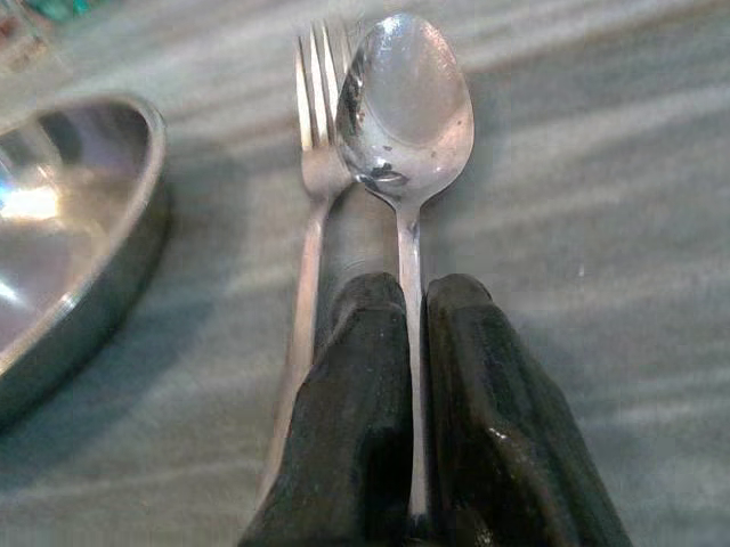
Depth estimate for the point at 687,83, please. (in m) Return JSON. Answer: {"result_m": 0.123}
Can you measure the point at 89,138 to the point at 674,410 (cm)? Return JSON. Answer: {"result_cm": 19.0}
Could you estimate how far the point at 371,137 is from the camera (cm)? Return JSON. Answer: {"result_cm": 13.3}
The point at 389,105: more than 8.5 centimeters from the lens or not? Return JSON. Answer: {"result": true}
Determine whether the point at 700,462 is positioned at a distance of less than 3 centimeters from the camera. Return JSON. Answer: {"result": false}
